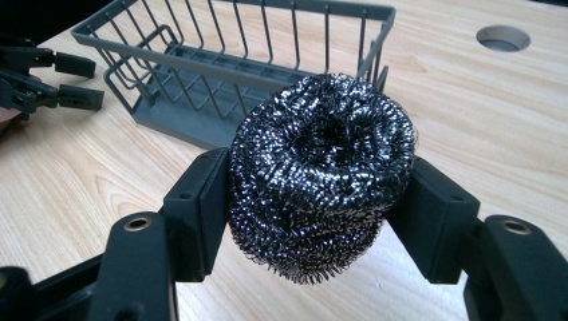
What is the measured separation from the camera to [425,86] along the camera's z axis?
28.3 cm

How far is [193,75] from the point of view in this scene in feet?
0.954

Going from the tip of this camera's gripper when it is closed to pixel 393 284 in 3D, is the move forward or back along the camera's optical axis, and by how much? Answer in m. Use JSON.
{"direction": "forward", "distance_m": 0.073}

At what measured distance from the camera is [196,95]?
0.278 metres

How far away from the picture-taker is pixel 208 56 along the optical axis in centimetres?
29.2

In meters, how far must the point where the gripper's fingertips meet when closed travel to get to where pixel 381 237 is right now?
0.118

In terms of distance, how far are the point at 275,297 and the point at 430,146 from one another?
17.1 cm

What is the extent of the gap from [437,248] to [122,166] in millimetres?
280

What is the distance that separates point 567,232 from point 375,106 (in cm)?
20.3

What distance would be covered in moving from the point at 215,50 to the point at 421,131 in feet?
0.868

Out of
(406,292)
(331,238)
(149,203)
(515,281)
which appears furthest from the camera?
(149,203)

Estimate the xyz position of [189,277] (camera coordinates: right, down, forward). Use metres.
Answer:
(-0.024, 0.030, 0.073)

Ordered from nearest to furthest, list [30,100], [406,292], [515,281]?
[515,281] → [406,292] → [30,100]

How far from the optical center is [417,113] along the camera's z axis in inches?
10.41

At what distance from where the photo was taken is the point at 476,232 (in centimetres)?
7.1

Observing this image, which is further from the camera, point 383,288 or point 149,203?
point 149,203

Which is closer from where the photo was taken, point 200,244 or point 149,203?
point 200,244

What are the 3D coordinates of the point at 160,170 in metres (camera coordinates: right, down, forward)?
(-0.113, 0.009, 0.266)

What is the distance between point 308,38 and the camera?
35.6 centimetres

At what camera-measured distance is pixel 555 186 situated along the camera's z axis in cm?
20.8

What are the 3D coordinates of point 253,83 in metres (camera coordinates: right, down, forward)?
(-0.017, -0.044, 0.167)

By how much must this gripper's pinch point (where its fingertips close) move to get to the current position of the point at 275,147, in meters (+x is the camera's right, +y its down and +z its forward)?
(-0.011, -0.010, -0.034)

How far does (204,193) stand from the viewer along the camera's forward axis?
0.235ft

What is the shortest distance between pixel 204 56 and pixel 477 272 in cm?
29.0

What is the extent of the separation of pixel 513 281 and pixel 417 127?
0.223m

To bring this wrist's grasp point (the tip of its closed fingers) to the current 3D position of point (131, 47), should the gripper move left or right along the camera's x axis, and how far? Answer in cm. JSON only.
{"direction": "left", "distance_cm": 11.4}
